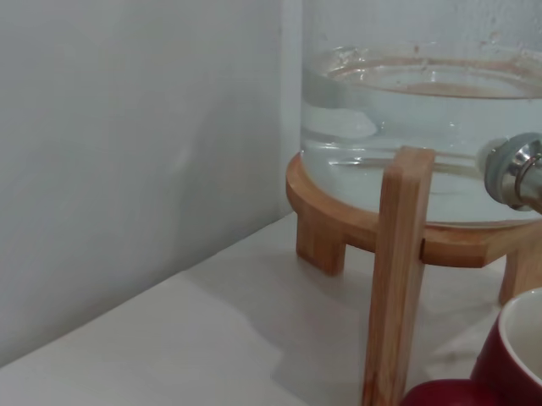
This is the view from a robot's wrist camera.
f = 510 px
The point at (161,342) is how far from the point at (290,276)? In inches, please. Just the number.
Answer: 4.1
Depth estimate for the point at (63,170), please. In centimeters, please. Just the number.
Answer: 29.4
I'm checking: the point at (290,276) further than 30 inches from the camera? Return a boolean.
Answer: false
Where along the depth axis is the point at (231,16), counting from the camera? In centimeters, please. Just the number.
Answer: 35.4
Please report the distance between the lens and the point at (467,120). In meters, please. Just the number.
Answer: 0.208
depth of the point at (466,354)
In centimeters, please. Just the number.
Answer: 29.8
